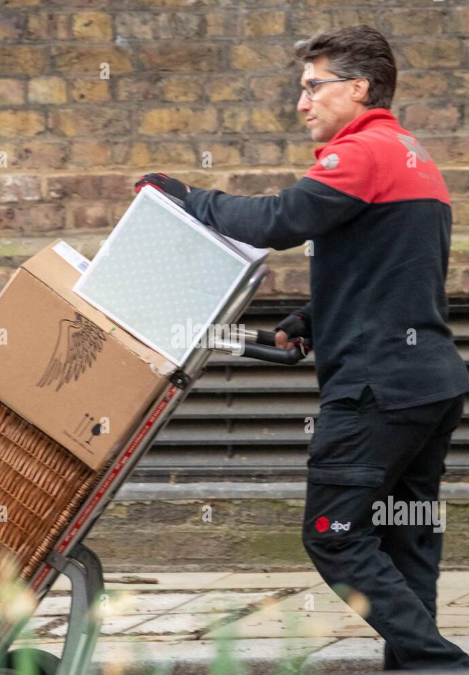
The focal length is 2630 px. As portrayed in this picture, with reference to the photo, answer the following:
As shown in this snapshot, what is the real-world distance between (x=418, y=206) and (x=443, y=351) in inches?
16.5

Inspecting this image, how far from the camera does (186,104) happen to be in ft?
41.8

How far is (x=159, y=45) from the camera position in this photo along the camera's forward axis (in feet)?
41.7

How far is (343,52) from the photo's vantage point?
24.4ft

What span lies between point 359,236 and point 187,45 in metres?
5.61

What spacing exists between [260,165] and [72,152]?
912 mm

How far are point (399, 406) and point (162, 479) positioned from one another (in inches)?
230

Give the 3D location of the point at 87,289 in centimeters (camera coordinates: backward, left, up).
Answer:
(-652, 36, 12)

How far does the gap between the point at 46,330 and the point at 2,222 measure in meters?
6.29

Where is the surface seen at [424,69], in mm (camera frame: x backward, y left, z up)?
(-12714, -914, 1294)

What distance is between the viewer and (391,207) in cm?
716

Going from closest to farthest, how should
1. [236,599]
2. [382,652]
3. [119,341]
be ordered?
[119,341] → [382,652] → [236,599]

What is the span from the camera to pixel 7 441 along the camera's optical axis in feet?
21.4

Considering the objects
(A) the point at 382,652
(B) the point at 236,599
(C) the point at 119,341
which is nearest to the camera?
(C) the point at 119,341

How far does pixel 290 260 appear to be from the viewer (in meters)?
12.7

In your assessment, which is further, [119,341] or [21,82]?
[21,82]

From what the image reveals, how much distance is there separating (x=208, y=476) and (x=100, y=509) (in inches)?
239

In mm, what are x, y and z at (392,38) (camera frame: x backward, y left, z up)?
(-12675, -761, 1437)

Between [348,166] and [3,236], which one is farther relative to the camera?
[3,236]

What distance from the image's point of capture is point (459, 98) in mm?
12714

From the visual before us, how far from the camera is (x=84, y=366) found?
6.48m

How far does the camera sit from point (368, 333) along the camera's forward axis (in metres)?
7.18

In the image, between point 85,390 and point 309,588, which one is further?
point 309,588
